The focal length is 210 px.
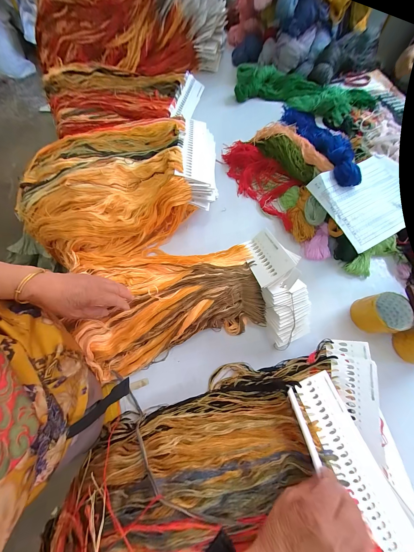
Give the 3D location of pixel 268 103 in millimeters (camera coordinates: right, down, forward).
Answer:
(225, -639, 769)

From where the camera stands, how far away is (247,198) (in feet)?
2.05

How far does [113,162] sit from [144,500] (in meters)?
0.69

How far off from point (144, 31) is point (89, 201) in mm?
696

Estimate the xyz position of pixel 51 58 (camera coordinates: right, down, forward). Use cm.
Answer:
(-54.7, -76.5, 73.1)

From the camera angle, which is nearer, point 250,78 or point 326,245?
point 326,245

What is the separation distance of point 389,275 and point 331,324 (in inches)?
8.78

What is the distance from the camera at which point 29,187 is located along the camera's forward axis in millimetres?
532

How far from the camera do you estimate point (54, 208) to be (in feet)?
1.74

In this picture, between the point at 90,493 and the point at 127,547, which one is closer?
the point at 127,547

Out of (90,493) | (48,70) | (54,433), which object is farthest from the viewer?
(48,70)

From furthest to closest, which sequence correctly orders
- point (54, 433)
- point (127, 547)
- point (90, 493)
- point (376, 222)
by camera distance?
point (376, 222) → point (90, 493) → point (127, 547) → point (54, 433)

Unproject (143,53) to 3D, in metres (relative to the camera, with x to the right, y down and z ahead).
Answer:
(-0.223, -0.786, 0.737)

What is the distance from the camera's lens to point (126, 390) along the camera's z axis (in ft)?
1.28

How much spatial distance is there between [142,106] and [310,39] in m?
0.63

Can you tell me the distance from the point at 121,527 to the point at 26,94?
2831 mm

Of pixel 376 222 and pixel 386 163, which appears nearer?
pixel 376 222

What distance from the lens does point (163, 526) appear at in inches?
11.73

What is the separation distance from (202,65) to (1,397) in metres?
1.13

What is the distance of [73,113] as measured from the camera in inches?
28.37

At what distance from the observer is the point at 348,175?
0.47m

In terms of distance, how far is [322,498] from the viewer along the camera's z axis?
237 mm

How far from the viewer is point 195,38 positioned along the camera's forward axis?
0.76m
